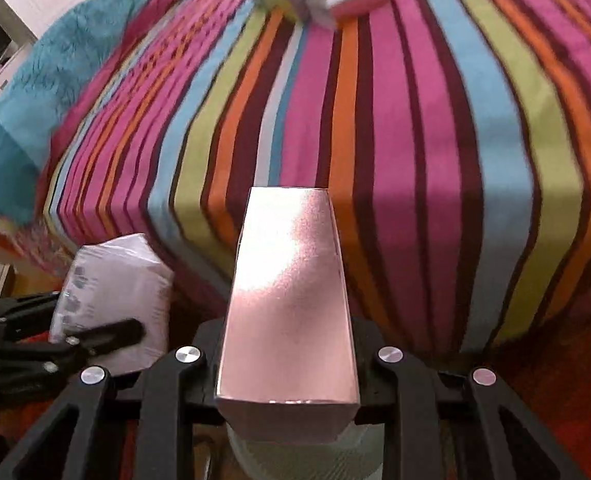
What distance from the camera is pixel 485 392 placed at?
2.36 inches

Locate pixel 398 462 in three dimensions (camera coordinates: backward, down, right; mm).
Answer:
(-46, 42, 19)

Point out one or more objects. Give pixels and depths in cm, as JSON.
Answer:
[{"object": "shiny pink-copper rectangular carton", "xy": [288, 303], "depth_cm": 7.6}]

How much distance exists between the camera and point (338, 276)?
0.274ft

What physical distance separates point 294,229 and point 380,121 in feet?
0.442

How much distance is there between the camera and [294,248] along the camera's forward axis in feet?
0.297

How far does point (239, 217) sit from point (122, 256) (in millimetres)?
90

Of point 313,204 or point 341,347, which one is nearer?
point 341,347

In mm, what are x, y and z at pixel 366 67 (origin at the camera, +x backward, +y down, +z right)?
(-221, -137, 58)

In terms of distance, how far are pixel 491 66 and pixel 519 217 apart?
0.117 m

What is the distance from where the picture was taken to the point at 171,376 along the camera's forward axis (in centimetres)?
6.8

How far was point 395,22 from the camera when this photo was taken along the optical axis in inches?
9.37

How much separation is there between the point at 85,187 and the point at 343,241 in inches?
13.10

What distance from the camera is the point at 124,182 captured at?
0.983 feet

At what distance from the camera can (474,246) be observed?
175mm

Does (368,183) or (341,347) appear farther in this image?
(368,183)

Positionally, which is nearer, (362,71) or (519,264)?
(519,264)

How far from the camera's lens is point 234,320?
7.2 cm
